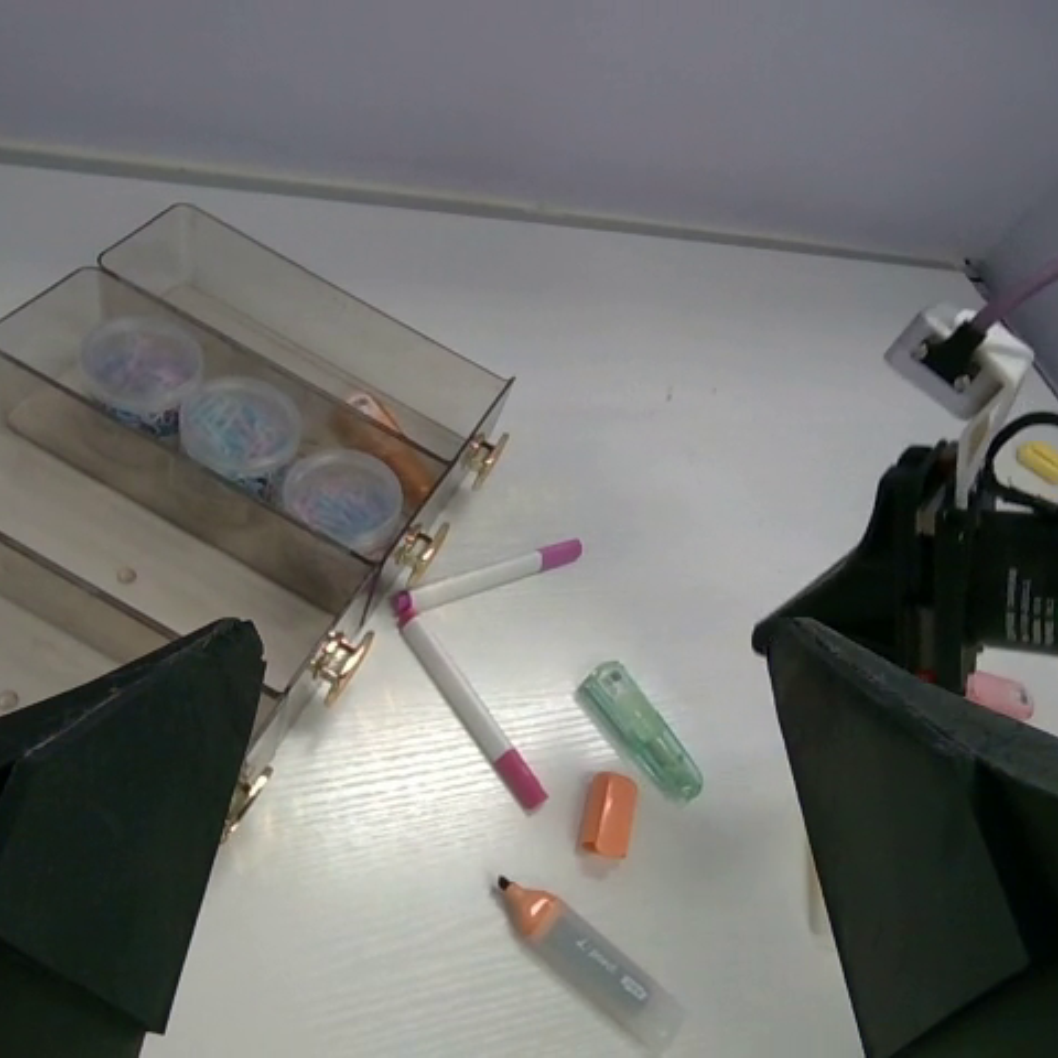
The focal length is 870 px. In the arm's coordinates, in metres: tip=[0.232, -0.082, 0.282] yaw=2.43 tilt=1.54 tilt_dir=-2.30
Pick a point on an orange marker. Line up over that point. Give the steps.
Orange marker: pixel (571, 946)
Where the gripper would land: (324, 962)
Error right in the image ≈ 0.108 m
Error up in the image ≈ 0.011 m
Image right, in the arm's axes = (cos(yaw), sin(yaw)) = (cos(2.43), sin(2.43)) = (-0.757, 0.653)
Image up, in the arm's axes = (-sin(yaw), cos(yaw)) = (-0.653, -0.757)
Move = error right × image right + error up × image up = 0.108 × (-0.757, 0.653) + 0.011 × (-0.653, -0.757) = (-0.089, 0.062) m
Goal = tip + move = (0.232, -0.082) + (-0.089, 0.062) = (0.143, -0.020) m
Distance to move = √((-0.089)² + 0.062²) = 0.108 m
Lined up already (within 0.02 m)? 0.108 ≥ 0.02, so no
